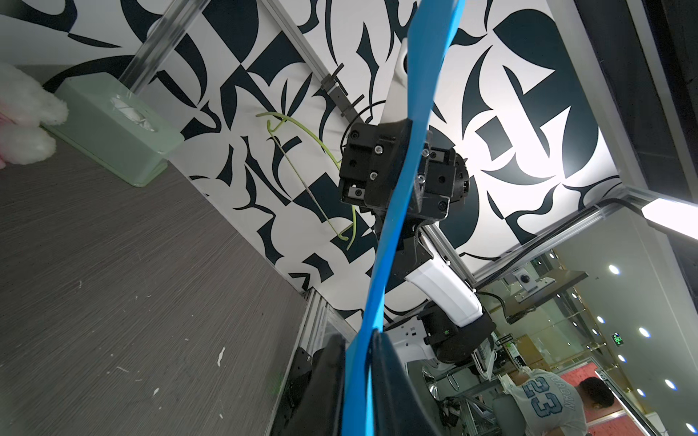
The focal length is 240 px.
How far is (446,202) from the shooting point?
20.4 centimetres

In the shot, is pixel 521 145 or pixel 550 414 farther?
pixel 550 414

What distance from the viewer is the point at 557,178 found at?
674mm

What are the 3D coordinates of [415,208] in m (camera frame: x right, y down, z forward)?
(0.049, -0.002, 0.195)

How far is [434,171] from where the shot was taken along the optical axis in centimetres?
20.8

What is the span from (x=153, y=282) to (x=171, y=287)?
0.031 metres

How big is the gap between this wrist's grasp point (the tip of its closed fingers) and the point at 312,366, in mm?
649

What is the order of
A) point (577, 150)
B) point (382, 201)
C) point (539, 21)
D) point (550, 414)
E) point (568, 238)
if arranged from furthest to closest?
point (550, 414)
point (568, 238)
point (577, 150)
point (539, 21)
point (382, 201)

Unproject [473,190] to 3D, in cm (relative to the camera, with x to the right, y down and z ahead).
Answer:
(34.2, -5.4, 69.9)

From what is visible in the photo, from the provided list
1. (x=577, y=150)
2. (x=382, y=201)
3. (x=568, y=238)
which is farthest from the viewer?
(x=568, y=238)

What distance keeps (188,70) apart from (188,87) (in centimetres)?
3.7

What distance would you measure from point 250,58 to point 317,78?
0.576 ft

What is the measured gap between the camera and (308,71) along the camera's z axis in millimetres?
624

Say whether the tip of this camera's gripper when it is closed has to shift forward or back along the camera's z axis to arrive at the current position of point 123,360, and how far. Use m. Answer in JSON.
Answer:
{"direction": "forward", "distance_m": 0.272}

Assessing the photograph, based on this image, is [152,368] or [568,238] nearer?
[152,368]

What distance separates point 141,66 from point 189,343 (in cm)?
63.7

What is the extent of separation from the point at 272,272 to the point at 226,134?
39.8 cm

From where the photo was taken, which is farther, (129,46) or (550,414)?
(550,414)

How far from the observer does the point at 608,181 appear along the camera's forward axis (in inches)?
26.28

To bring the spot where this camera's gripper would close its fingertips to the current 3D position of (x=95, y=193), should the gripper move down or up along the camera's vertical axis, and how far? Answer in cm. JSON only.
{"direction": "up", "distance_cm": 8.0}

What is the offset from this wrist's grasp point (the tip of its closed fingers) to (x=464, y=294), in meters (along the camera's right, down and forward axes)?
(0.169, 0.072, 0.281)

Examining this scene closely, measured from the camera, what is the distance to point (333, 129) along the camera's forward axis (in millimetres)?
669

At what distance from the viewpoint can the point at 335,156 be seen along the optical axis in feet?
2.271

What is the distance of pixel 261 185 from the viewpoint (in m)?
0.731

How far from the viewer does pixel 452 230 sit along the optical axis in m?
0.742

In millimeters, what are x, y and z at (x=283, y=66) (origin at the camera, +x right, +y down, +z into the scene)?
(-183, -345, 624)

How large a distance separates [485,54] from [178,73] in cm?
78.5
